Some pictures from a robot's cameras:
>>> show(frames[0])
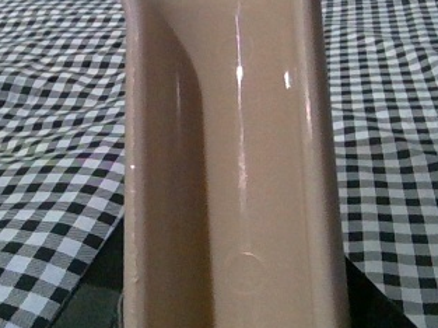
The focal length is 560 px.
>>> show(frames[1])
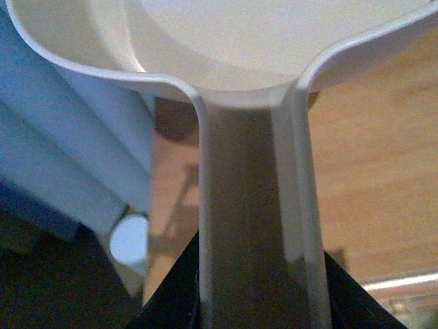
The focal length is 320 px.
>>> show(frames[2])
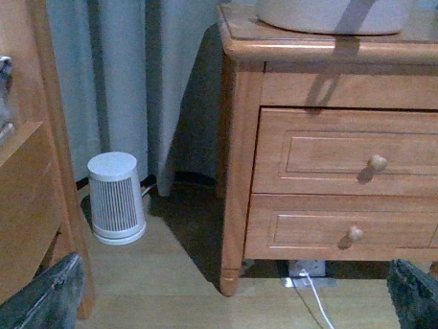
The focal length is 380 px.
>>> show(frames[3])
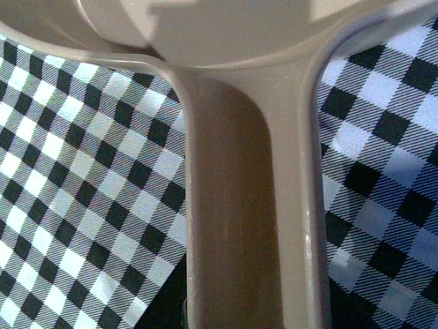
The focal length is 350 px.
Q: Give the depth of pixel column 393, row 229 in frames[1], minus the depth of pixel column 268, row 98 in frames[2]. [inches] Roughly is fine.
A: -12
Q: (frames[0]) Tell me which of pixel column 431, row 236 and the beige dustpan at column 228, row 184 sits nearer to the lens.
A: beige dustpan at column 228, row 184
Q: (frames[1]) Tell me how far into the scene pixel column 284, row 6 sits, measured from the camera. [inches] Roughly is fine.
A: 6
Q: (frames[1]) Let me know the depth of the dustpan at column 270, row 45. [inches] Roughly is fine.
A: 7
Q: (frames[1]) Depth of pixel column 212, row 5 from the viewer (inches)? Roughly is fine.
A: 7
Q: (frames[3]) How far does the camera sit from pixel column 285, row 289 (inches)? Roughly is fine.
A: 3
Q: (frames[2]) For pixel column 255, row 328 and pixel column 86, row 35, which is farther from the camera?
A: pixel column 86, row 35
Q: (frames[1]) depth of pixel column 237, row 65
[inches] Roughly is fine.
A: 7
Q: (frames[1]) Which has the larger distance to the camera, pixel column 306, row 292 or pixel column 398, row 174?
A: pixel column 398, row 174
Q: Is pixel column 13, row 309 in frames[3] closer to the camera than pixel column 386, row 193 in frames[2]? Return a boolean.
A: True
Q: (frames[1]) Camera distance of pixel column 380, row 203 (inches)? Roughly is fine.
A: 11
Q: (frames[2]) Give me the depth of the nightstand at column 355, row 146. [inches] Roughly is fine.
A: 24
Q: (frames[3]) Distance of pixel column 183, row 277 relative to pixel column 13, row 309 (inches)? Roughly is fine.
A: 5
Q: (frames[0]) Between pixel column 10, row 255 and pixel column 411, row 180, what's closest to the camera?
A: pixel column 10, row 255
